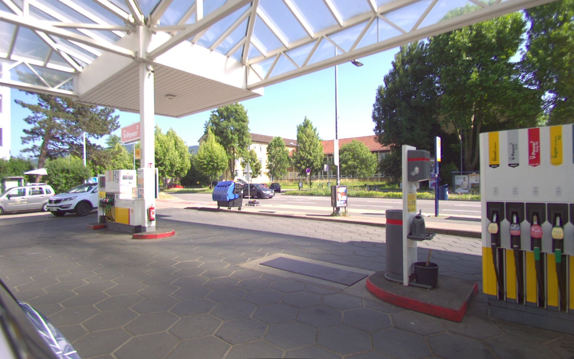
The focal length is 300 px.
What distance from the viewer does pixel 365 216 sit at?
13775 millimetres

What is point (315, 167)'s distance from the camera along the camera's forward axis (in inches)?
1579

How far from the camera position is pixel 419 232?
865 cm

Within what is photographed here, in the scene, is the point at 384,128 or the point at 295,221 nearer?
the point at 295,221

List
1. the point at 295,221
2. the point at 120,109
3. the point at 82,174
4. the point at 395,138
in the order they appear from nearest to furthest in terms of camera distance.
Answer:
the point at 295,221
the point at 120,109
the point at 82,174
the point at 395,138

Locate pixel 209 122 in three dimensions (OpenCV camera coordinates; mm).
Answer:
(-17260, -12741, 70190)

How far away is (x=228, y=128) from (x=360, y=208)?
53543 mm

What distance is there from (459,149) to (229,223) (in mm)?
37494

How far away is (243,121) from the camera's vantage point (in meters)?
73.3

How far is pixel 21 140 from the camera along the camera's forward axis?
996 inches

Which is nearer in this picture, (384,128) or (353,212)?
(353,212)

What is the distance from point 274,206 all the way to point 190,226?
1066cm

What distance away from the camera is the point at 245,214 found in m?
13.9

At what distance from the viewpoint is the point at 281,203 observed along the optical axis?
24843 millimetres

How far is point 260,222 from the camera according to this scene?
11206 millimetres

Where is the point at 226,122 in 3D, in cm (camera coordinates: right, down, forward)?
(-1349, -1302, 7135)

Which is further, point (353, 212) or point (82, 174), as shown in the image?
point (82, 174)

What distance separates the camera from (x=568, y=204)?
8.87 feet

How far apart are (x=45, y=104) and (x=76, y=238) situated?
29.5 m

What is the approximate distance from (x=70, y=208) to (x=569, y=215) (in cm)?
1733

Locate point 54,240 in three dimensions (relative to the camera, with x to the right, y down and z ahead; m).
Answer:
(-6.51, 1.70, 8.51)

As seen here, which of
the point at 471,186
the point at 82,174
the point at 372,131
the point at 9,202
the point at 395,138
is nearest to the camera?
the point at 9,202

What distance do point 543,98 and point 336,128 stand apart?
34.3 meters
